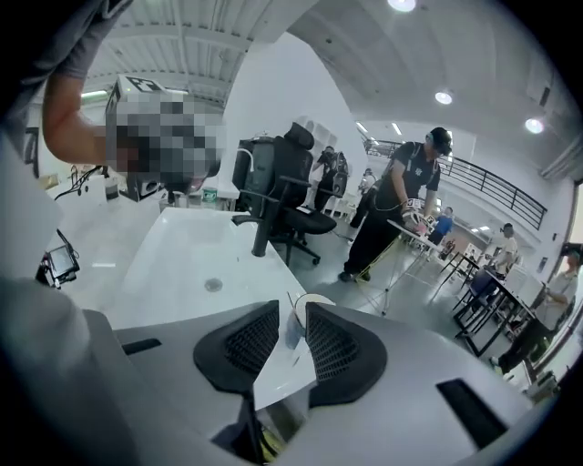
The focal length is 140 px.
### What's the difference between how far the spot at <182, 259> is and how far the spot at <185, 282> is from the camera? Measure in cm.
4.9

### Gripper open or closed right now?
It's slightly open, with a narrow gap between the two black fingers.

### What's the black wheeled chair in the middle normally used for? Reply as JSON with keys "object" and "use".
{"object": "office chair", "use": "sitting at a desk"}

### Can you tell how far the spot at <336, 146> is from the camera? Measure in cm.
290.1

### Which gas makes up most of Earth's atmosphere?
Nitrogen

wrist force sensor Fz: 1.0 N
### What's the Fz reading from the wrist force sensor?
1.0 N

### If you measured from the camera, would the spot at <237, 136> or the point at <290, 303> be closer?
point at <290, 303>

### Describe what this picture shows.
A wide-angle view over a gripper at a white table, with a black office chair and several people around tables in a bright, white-walled room.

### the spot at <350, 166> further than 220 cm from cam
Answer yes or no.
Yes.

